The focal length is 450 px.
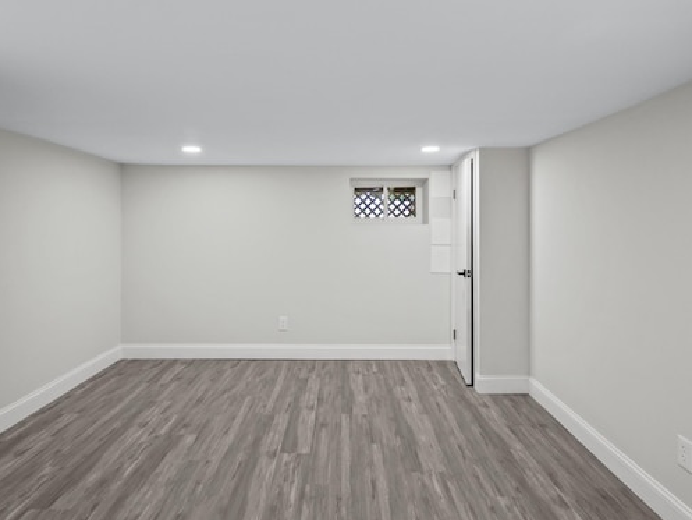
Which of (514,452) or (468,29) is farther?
(514,452)

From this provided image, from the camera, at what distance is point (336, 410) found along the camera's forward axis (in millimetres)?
3593

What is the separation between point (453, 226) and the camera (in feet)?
16.1

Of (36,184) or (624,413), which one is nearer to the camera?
(624,413)

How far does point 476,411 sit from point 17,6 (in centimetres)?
360

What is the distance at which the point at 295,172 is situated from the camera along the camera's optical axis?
4994 millimetres

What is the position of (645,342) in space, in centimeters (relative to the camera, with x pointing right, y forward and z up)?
(161, 247, -44)

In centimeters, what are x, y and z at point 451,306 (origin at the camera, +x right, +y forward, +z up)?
(114, 494, -50)

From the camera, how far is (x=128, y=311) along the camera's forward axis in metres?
5.00

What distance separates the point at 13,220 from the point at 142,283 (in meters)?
1.76

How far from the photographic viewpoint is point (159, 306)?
500 cm

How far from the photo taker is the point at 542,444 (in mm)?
3048

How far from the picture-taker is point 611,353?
2.78m

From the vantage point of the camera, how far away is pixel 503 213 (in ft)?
13.2

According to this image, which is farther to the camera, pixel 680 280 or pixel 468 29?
pixel 680 280

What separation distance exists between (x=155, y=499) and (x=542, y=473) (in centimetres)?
216

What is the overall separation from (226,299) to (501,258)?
2.91 meters

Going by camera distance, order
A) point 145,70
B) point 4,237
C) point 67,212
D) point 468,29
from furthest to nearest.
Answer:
point 67,212, point 4,237, point 145,70, point 468,29

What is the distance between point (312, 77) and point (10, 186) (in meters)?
2.62

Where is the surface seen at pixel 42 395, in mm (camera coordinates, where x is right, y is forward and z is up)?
(-2446, 3617, -1089)

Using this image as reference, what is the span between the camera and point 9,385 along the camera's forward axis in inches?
129

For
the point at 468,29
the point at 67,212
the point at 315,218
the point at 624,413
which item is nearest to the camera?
the point at 468,29

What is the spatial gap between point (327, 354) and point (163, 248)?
7.07 ft
